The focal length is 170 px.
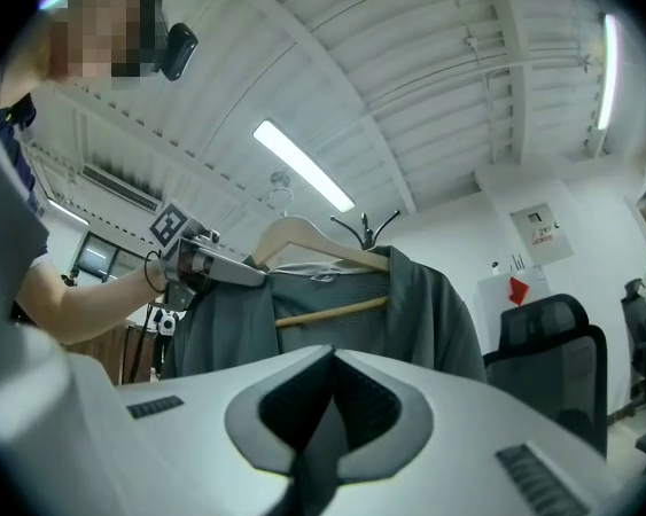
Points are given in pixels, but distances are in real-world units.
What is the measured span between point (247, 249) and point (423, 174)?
3.371m

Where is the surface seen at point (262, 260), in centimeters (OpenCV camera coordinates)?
(-9.0, 0.4, 25.0)

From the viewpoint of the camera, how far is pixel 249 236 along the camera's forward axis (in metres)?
3.085

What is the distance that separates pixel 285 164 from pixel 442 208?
1926mm

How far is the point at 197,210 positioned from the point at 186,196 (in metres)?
0.320

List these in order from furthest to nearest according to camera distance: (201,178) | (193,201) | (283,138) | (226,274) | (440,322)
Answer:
(193,201), (201,178), (283,138), (226,274), (440,322)

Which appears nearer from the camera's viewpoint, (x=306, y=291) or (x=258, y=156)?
(x=306, y=291)

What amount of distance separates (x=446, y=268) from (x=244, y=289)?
1926mm

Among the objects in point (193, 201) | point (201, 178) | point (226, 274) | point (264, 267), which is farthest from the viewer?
point (193, 201)

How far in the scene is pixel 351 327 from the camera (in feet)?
0.653

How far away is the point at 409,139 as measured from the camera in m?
1.397

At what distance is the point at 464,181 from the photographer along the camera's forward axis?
169.0cm

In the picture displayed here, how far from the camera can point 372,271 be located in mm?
230

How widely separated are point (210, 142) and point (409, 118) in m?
1.986

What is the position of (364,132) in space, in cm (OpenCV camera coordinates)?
(37.4, -118.7, 140.4)

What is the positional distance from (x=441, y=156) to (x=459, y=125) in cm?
38.9

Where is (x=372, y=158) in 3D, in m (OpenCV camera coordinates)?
(0.509, -1.054, 1.649)

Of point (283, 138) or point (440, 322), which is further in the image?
point (283, 138)

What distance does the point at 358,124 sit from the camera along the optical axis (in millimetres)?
1344

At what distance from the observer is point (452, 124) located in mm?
1154

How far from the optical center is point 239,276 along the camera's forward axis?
0.223m

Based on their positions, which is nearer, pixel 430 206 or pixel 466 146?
pixel 466 146

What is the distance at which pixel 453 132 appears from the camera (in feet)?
4.010
